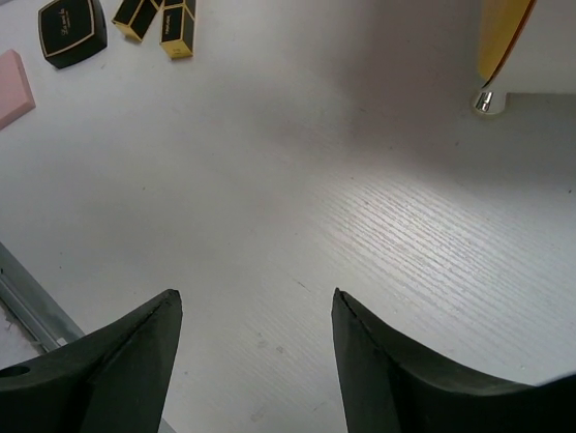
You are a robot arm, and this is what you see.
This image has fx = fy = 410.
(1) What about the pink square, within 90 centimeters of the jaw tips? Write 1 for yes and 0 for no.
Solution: 1
